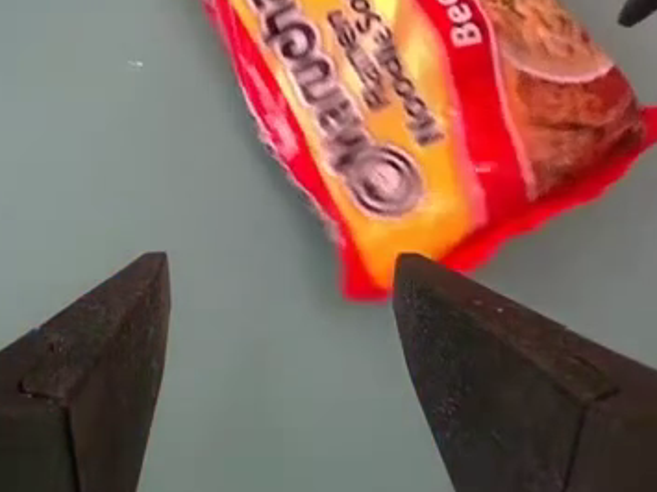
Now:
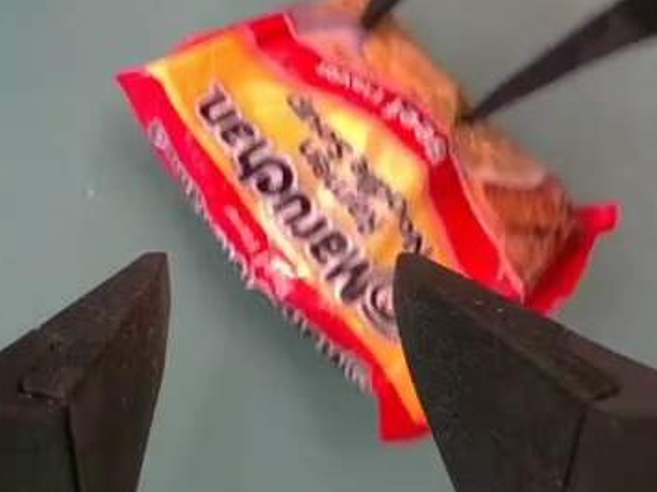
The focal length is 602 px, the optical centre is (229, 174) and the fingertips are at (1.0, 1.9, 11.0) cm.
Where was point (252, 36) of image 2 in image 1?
out of view
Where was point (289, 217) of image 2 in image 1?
[305, 82]
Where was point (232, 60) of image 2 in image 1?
out of view
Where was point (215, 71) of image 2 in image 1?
out of view
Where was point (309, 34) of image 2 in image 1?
out of view
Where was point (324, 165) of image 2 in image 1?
[350, 35]
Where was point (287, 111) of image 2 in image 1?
out of view
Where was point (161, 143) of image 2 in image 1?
out of view
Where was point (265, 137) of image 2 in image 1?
[295, 1]
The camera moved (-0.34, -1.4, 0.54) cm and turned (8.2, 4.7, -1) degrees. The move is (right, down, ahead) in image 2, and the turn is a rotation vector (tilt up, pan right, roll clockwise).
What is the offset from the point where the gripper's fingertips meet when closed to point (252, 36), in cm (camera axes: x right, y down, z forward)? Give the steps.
Match in image 1: out of view, so can't triangulate
Depth by eye ≈ 19.5 cm
Right of the camera = (x − centre x) × depth / focal length = (252 − 229) × 19.5 / 602 = 0.7 cm
Down from the camera = (y − centre y) × depth / focal length = (36 − 174) × 19.5 / 602 = -4.5 cm
From the fingertips = (right, down, depth) − fingertips = (0.7, -4.5, 19.5) − (1.0, 1.9, 11.0) = (-0.3, -6.4, 8.5) cm
Is that point where the fingertips would close? no
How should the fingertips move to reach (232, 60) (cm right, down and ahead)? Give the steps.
Match in image 1: out of view, so can't triangulate
Depth by eye ≈ 18.9 cm
Right of the camera = (x − centre x) × depth / focal length = (232 − 229) × 18.9 / 602 = 0.1 cm
Down from the camera = (y − centre y) × depth / focal length = (60 − 174) × 18.9 / 602 = -3.6 cm
From the fingertips = (right, down, depth) − fingertips = (0.1, -3.6, 18.9) − (1.0, 1.9, 11.0) = (-0.9, -5.5, 7.9) cm
Is that point where the fingertips would close? no
